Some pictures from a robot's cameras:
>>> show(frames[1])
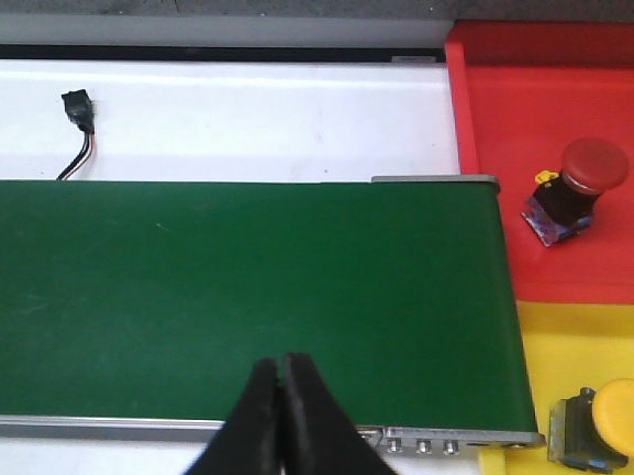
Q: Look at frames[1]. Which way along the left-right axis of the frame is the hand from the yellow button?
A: Left.
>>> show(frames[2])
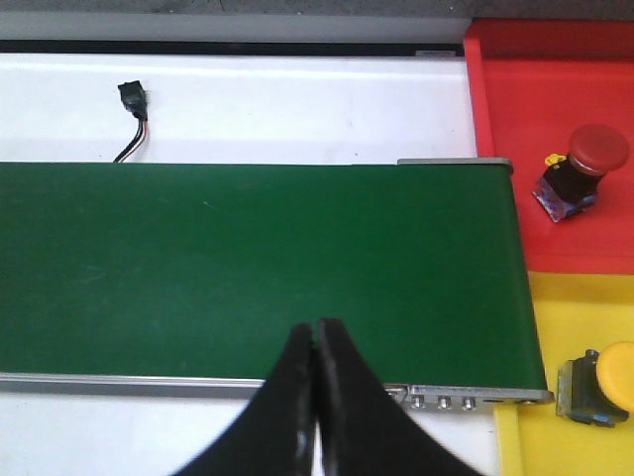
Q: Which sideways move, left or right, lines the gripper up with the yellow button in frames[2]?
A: Right.
